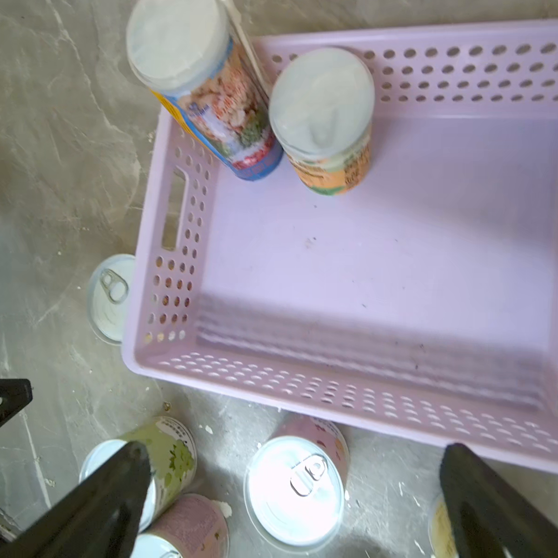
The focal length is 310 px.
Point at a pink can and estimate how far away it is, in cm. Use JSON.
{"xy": [296, 477], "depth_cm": 23.2}
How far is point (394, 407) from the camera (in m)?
0.23
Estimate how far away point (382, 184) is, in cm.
29.6
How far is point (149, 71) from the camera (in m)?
0.20
